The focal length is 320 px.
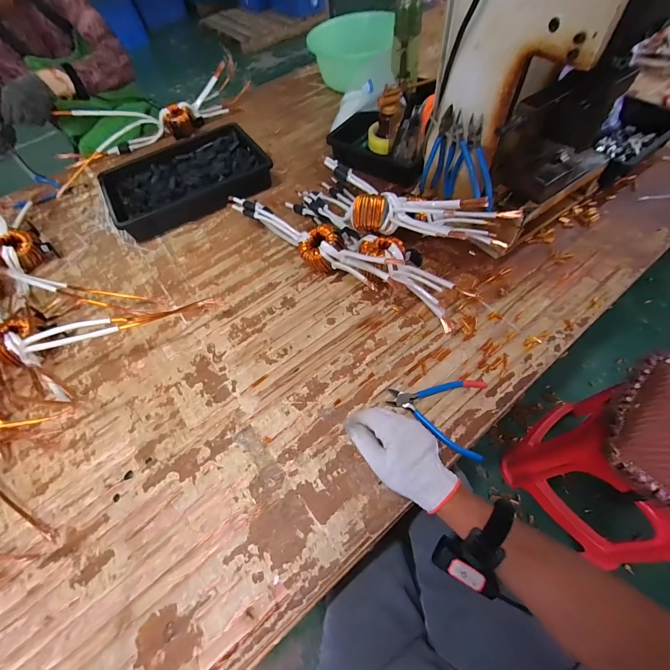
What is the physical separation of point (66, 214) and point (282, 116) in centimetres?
66.0

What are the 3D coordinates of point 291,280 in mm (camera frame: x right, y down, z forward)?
(-88, -109, 642)

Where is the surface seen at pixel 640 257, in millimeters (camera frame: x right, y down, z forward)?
(574, -145, 603)

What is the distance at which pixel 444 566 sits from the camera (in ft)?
1.251

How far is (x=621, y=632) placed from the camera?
29.4cm

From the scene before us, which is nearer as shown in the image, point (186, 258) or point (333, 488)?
point (333, 488)

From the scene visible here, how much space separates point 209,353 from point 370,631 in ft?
1.520

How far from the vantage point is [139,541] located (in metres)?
0.427

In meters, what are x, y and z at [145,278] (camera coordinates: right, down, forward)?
(-0.403, -0.119, 0.682)

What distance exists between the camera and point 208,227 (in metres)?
0.753

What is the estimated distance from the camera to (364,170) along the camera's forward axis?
810 millimetres

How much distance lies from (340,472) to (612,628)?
0.987ft

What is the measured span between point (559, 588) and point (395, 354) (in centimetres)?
33.2

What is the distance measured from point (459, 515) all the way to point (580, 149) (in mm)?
576

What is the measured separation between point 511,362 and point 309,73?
1235mm

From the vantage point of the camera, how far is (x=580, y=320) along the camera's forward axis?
552mm

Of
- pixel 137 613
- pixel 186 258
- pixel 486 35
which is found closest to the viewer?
pixel 137 613

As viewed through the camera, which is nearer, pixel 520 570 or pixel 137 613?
pixel 520 570

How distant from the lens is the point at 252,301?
2.038ft

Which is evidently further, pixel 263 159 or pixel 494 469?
pixel 494 469

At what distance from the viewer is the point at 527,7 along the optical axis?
15.71 inches

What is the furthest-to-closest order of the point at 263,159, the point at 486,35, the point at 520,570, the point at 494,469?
the point at 494,469 > the point at 263,159 > the point at 486,35 > the point at 520,570

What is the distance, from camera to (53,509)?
0.456m
